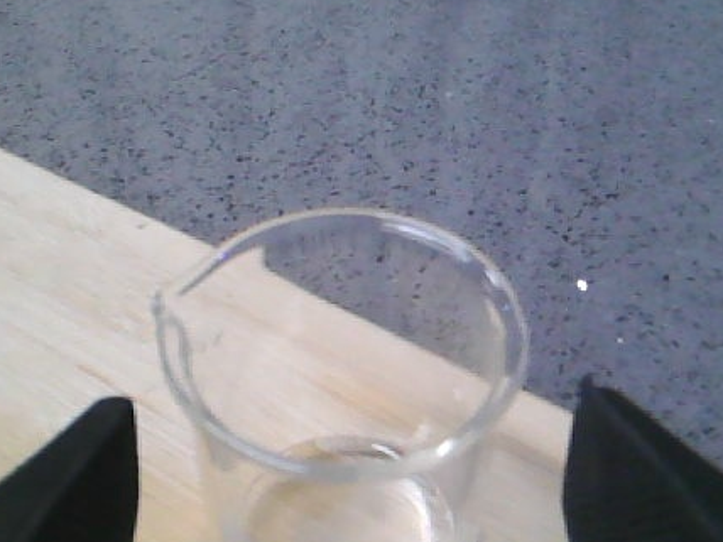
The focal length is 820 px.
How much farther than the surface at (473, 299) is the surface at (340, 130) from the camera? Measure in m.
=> 0.068
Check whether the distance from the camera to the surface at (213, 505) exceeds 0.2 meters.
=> No
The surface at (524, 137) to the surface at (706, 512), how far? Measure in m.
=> 0.219
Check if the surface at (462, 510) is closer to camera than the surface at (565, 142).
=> Yes
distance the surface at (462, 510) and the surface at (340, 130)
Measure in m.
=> 0.167
